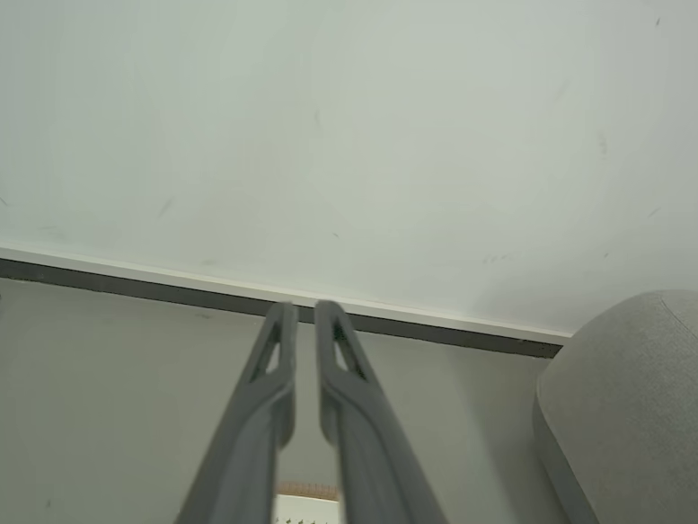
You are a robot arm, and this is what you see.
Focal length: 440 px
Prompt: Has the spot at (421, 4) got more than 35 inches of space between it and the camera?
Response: No

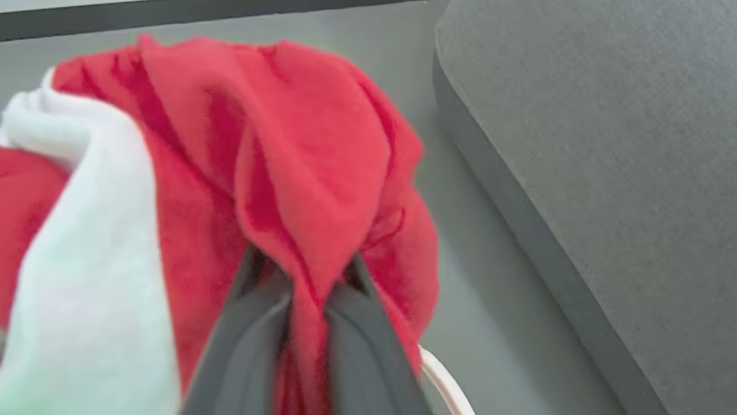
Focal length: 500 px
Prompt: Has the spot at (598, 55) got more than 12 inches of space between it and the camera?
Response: Yes

